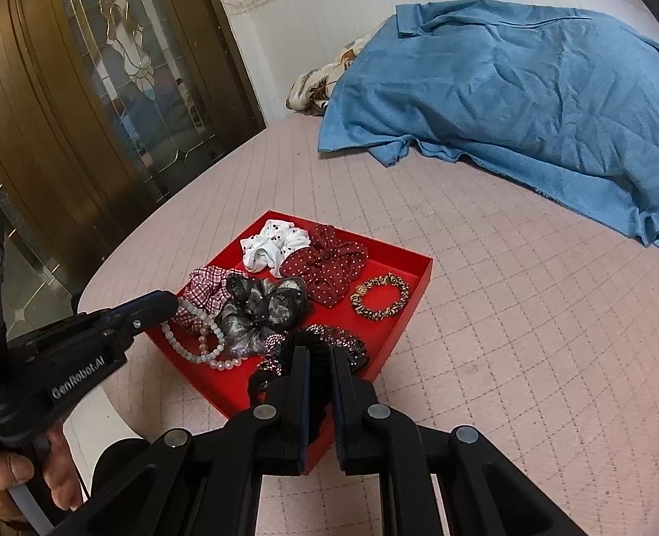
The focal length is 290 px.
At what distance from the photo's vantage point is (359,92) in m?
0.54

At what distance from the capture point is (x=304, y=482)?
0.18 m

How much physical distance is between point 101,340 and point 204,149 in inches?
43.28

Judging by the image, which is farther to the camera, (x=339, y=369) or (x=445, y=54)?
(x=445, y=54)

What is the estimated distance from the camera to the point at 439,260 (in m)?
0.33

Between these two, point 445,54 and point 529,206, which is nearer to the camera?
point 529,206

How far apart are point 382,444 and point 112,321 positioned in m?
0.15

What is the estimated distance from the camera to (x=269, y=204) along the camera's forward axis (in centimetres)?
48.1

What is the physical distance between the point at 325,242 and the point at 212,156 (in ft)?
3.11

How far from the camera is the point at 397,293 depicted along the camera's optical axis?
0.30 m

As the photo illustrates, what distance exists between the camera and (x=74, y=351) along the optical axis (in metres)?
0.08

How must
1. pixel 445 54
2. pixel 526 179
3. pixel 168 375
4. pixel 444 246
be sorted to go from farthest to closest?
pixel 445 54 → pixel 526 179 → pixel 444 246 → pixel 168 375

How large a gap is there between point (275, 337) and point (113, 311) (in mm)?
132

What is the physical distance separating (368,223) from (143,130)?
89.0cm

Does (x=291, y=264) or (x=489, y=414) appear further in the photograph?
(x=291, y=264)

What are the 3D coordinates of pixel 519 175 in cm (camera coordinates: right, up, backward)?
(33.7, 16.6, -40.6)

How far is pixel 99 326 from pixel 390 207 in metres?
0.38

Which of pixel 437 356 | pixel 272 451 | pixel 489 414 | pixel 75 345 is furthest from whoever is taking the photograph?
pixel 437 356

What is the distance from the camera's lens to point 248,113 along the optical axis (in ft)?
3.53

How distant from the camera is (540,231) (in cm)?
32.1

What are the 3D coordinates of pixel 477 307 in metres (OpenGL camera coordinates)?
(0.157, -0.039, -0.272)

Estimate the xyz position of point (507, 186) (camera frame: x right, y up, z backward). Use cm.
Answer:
(30.0, 13.8, -40.1)

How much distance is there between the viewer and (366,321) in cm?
28.2
